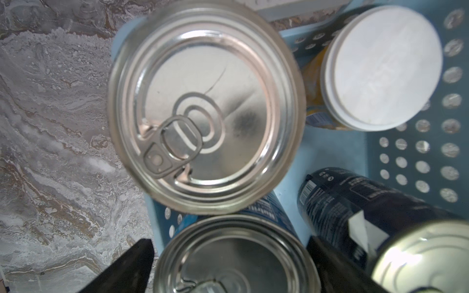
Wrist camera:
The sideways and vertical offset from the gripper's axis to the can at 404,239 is eight centimetres to the right and two centimetres up.
